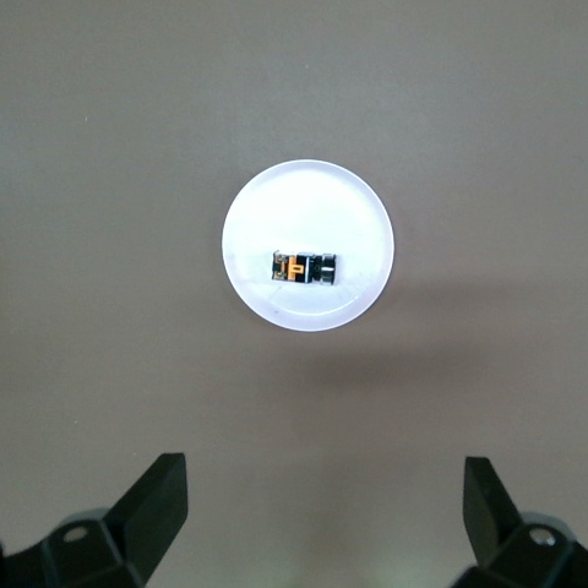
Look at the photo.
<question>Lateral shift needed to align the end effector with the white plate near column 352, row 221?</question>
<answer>0.005 metres to the right.</answer>
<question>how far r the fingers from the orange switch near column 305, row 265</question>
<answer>0.365 metres.</answer>
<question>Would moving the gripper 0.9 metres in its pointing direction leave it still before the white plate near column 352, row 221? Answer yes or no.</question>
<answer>No.</answer>
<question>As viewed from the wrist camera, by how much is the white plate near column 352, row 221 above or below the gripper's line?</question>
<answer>0.100 metres up.</answer>
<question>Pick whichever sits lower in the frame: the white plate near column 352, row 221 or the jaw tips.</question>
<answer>The jaw tips.</answer>
